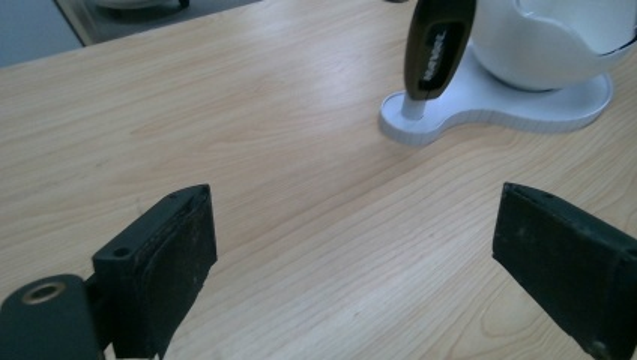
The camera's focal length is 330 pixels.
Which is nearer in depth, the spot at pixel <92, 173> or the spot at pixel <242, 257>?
the spot at pixel <242, 257>
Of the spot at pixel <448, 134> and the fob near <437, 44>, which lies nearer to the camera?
the fob near <437, 44>
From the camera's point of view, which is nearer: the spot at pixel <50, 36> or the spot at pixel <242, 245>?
the spot at pixel <242, 245>
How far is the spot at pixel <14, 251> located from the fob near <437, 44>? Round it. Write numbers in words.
thirty-three centimetres
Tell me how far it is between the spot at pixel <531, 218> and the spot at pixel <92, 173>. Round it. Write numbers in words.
thirty-one centimetres
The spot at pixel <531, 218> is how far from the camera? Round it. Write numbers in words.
eight centimetres
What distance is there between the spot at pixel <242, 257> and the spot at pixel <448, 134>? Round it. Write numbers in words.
twenty-one centimetres
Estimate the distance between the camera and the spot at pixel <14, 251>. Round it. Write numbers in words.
twenty-three centimetres
